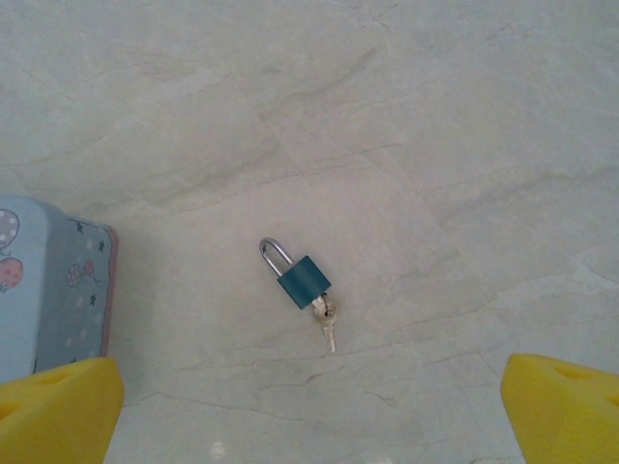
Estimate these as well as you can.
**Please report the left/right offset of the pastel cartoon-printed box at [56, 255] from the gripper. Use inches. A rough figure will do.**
4 inches left

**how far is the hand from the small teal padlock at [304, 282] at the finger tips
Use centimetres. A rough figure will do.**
14 centimetres

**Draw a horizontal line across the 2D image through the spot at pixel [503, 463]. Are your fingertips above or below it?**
above

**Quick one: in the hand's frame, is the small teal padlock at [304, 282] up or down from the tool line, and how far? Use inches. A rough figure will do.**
2 inches down

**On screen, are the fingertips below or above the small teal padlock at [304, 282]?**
below

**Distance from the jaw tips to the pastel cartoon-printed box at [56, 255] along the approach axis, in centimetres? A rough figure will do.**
8 centimetres

